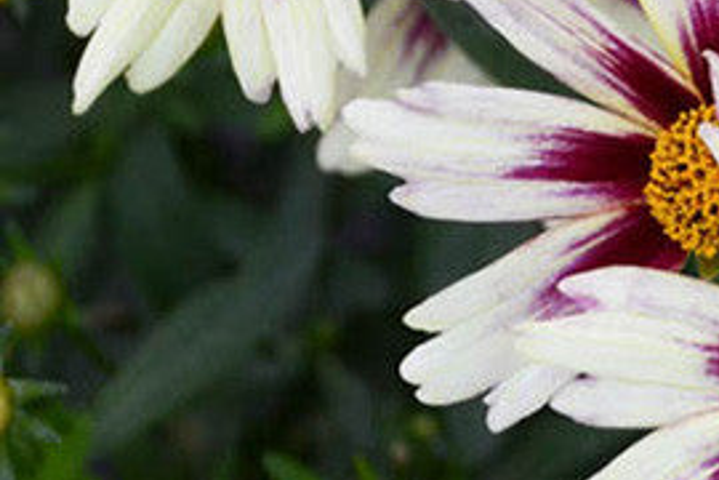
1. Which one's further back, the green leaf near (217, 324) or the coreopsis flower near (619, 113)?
Looks like the green leaf.
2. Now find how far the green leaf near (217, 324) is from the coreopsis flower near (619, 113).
Roughly 10 centimeters.
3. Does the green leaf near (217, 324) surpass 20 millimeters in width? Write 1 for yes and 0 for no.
0
